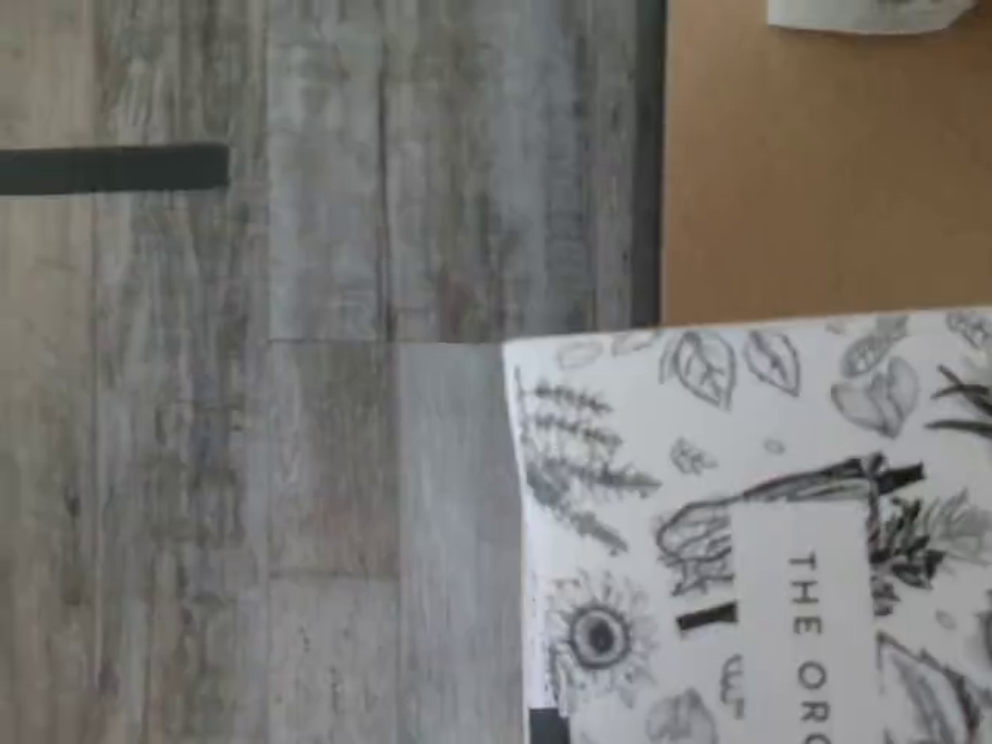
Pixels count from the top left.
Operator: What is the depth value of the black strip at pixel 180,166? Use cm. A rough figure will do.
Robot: 39cm.
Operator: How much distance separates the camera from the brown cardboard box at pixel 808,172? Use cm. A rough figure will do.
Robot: 31cm.
